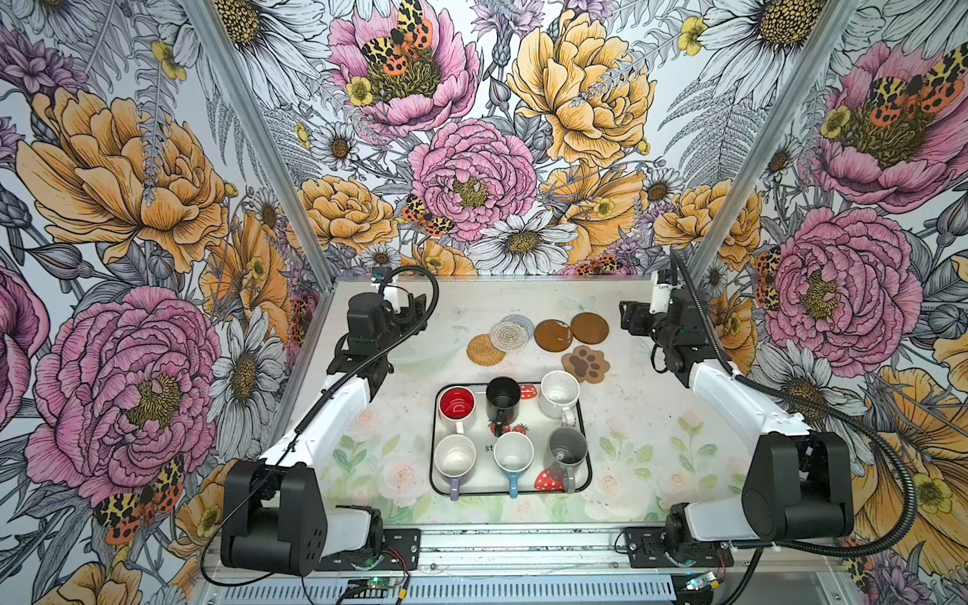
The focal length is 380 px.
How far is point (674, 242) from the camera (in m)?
1.197
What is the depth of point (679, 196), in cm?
107.3
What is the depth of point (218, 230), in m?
0.787
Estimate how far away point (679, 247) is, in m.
1.207
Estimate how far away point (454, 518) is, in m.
0.791
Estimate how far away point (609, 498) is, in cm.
81.9
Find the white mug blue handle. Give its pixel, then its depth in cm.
(513, 454), 85.7 cm
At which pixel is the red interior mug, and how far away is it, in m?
(457, 403), 0.932 m
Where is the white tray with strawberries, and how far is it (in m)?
(467, 454), 0.854 m
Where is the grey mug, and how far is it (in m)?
(568, 447), 0.849 m
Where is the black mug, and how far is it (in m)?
(503, 394), 0.921 m
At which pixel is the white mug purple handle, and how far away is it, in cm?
(455, 455), 86.0 cm
